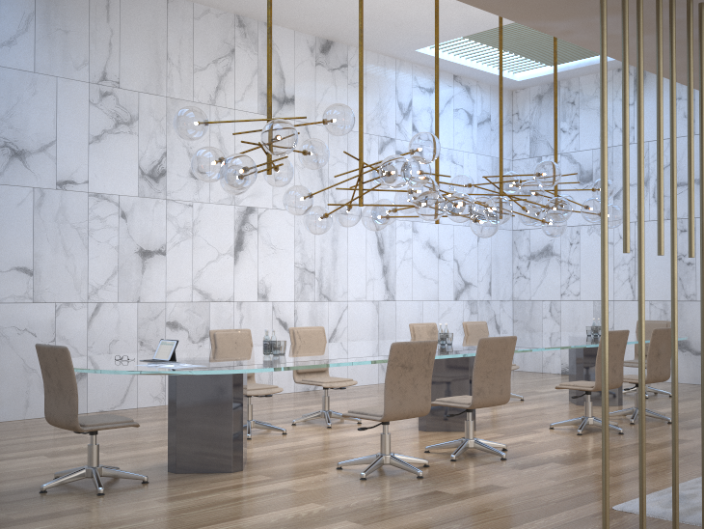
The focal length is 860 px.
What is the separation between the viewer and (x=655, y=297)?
520 inches

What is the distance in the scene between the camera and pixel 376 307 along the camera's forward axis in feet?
42.2

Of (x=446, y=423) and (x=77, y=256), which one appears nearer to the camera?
(x=446, y=423)

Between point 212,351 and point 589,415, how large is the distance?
374 centimetres

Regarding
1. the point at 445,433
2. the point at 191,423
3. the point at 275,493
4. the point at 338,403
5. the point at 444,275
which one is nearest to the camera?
the point at 275,493

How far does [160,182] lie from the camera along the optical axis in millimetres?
10428

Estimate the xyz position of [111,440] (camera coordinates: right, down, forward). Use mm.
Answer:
(-2204, 1614, 7859)

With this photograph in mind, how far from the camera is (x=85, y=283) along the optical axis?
9737mm

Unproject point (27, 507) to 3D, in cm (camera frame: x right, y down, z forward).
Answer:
(-203, 152, 538)

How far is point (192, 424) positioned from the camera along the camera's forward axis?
6.40 meters

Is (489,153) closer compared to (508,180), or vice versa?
(508,180)

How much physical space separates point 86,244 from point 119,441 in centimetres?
282

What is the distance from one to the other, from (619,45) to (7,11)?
737 centimetres

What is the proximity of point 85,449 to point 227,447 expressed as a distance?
1.72 m

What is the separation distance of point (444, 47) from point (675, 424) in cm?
1073

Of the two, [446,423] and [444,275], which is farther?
[444,275]

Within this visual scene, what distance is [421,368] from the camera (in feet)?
20.8

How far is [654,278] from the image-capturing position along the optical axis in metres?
13.2

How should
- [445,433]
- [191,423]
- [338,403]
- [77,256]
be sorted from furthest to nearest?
[338,403]
[77,256]
[445,433]
[191,423]

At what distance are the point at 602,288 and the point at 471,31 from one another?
9.77 meters

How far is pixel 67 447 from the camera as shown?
7.52 metres

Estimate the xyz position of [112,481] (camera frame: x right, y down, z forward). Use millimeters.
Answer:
(-1714, 1550, 6130)

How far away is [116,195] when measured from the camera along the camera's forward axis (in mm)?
10024
